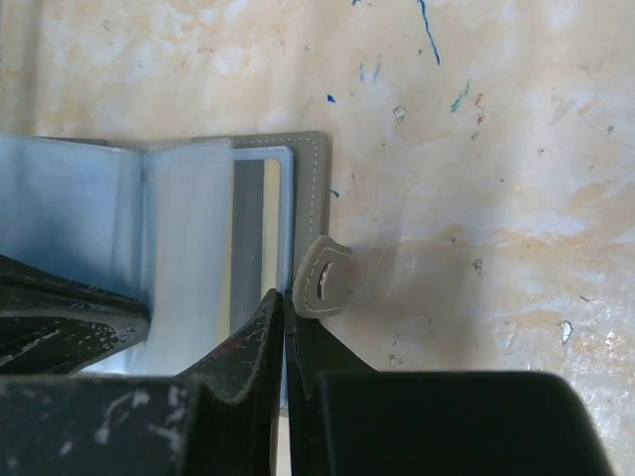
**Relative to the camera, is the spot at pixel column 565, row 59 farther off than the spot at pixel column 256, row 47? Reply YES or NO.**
NO.

